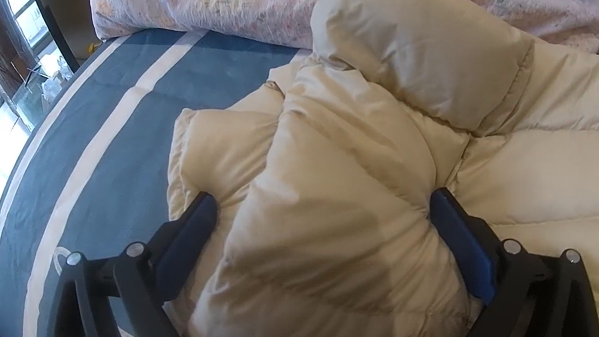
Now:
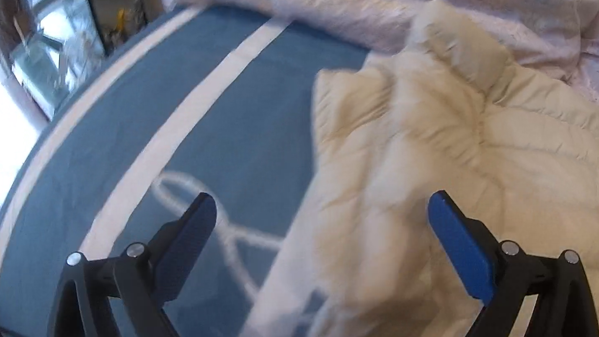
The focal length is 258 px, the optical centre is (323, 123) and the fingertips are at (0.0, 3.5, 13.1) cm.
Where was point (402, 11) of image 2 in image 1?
out of view
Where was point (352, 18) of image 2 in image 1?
[255, 12]
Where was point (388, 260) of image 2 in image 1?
out of view
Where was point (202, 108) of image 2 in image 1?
[90, 168]
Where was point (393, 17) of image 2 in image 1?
out of view
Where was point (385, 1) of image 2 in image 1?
out of view
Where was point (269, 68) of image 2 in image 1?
[158, 105]
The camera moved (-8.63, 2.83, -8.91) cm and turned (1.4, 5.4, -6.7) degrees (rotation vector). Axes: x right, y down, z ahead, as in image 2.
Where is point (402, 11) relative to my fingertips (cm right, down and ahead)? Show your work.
Match in image 1: out of view, so can't triangulate
Depth by eye ≈ 24.9 cm
Right of the camera ≈ 8.5 cm
Down from the camera ≈ -12.0 cm
From the fingertips = (right, down, depth) - fingertips = (8.5, -12.0, 24.9) - (0.0, 3.5, 13.1) = (8.5, -15.5, 11.8) cm
Would closing now pinch that exact spot? no
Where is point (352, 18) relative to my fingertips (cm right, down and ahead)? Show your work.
Match in image 1: (255, 12)
Lens distortion: large, but it has little effect on this depth
Corrected for the turn = (255, 12) rotated by (-1.4, -5.4, 6.7) degrees = (243, 8)
Parallax in x = 243 - 352 = -109 px
Pixels from centre = 243 - 323 = -80 px
Depth = (focal length * move right - pixels from centre * move ahead) / parallax = (258 * (-8.63) - (-80) * (-8.91)) / (-109) = (-2226.54 - 712.8) / (-109) = -2939.34 / (-109) = 27.0 cm
Right of the camera ≈ 3.2 cm
Down from the camera ≈ -11.7 cm
From the fingertips = (right, down, depth) - fingertips = (3.2, -11.7, 27.0) - (0.0, 3.5, 13.1) = (3.2, -15.2, 13.9) cm
Would closing now pinch that exact spot? no
